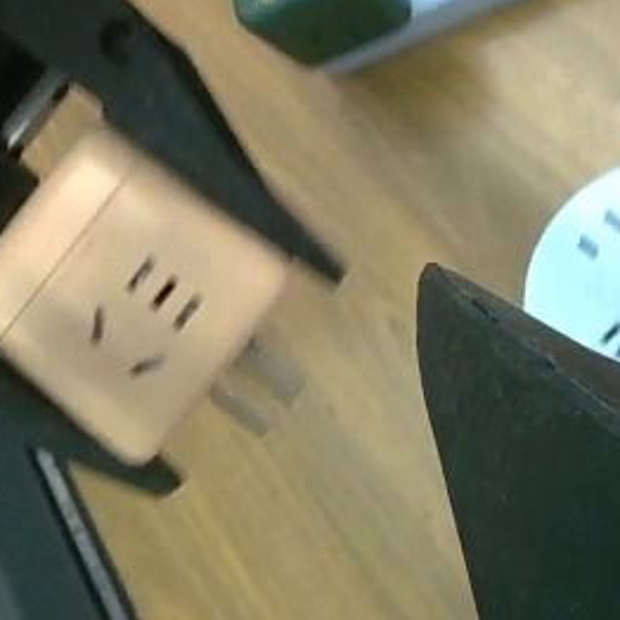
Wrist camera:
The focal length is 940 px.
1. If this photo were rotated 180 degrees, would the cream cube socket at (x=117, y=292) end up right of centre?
yes
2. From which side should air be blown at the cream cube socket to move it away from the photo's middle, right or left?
right
